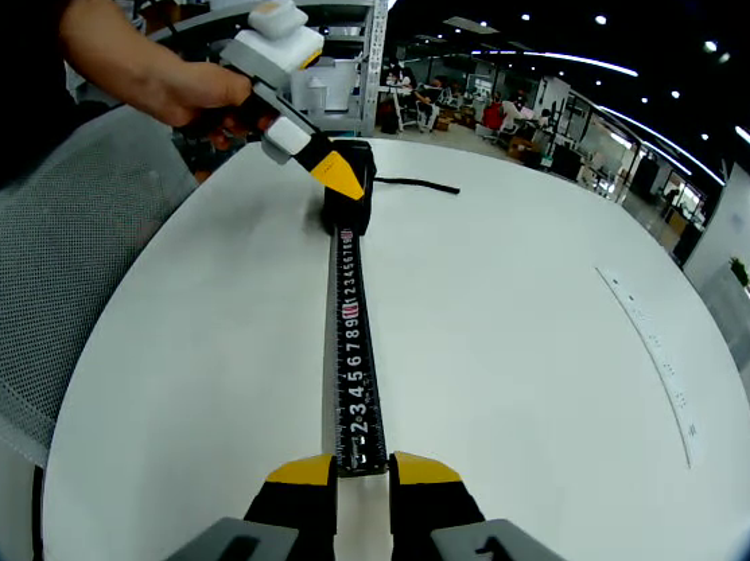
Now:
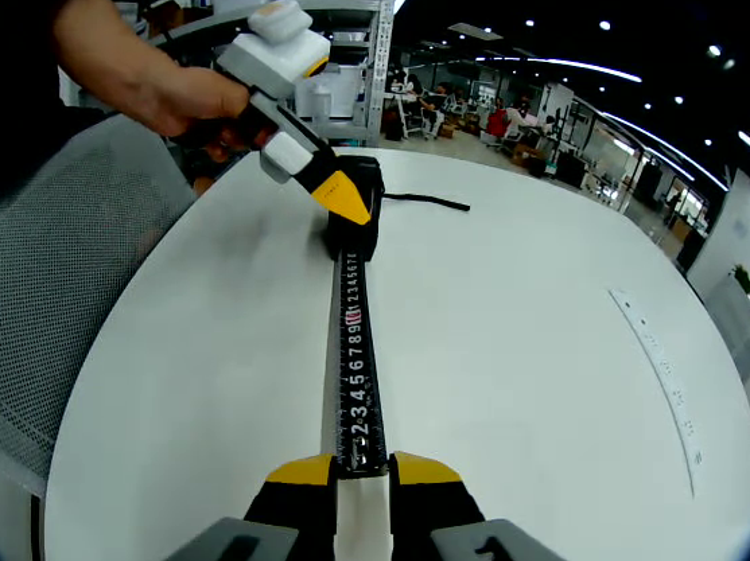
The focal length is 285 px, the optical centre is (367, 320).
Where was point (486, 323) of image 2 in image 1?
[478, 294]
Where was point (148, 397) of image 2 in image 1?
[152, 366]
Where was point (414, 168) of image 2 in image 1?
[407, 155]
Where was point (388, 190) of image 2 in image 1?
[381, 173]
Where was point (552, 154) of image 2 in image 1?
[548, 146]
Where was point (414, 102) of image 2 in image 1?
[409, 96]
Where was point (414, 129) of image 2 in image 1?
[409, 122]
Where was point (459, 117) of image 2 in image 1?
[455, 110]
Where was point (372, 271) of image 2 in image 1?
[367, 247]
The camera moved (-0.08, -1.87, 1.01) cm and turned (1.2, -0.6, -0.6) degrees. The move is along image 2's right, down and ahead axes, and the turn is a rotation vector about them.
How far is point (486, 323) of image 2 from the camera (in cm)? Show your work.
In image 1: (478, 294)
Lens distortion: too large to triangulate
Estimated depth ≈ 21.7 cm
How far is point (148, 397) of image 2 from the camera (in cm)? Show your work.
In image 1: (152, 366)
Lens distortion: too large to triangulate
Estimated depth ≈ 14.6 cm
